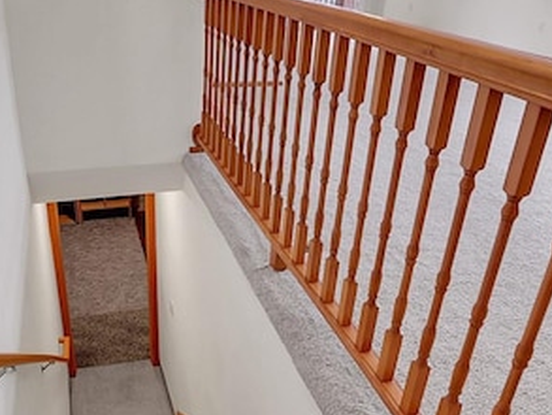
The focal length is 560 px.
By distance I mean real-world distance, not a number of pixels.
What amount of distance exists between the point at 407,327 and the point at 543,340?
39 centimetres

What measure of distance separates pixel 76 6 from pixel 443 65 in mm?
2312

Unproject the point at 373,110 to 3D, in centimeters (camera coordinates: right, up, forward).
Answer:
(22, 22, 136)

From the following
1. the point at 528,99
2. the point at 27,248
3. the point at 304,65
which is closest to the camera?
the point at 528,99

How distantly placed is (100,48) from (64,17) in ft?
0.75

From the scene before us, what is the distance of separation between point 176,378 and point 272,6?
342 cm

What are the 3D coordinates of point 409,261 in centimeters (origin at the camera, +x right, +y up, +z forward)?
(29, -13, 132)

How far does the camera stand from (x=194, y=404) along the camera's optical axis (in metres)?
3.83

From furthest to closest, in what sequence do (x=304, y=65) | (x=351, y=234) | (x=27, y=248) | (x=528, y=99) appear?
(x=27, y=248), (x=351, y=234), (x=304, y=65), (x=528, y=99)

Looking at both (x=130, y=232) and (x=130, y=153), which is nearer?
(x=130, y=153)

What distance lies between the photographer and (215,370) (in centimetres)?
313

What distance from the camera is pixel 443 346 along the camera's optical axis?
1.70 meters

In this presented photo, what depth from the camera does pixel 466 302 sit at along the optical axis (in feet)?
6.31

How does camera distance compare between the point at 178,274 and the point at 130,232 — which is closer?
the point at 178,274

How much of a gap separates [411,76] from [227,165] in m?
1.69

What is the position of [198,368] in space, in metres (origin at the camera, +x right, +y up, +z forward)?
(-0.52, -1.06, 3.58)

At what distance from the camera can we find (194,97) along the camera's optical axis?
326cm

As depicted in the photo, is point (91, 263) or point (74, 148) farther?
point (91, 263)

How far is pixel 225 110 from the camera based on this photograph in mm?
2848

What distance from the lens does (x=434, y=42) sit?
1.11m

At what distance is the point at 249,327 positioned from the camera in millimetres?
2395

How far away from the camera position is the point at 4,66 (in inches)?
101

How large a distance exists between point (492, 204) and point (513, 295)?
803 millimetres
